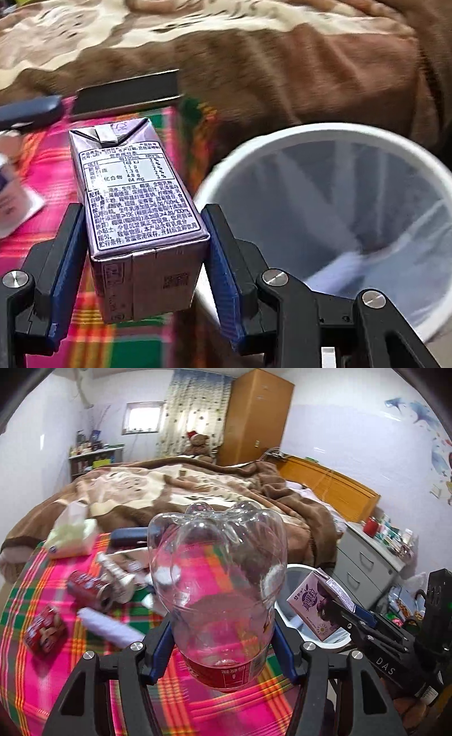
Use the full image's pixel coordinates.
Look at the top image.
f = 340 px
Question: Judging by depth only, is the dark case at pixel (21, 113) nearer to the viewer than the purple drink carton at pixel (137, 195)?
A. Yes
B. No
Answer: B

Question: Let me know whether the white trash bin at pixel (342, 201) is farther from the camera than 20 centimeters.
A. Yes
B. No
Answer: A

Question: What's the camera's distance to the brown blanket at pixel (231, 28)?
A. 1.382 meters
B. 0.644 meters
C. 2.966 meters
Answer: B

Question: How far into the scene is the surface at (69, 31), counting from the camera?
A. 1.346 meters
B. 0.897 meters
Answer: B

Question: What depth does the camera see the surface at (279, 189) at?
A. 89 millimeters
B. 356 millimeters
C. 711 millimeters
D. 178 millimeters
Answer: B

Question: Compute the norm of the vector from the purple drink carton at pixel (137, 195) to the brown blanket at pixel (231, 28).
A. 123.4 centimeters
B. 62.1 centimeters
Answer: B

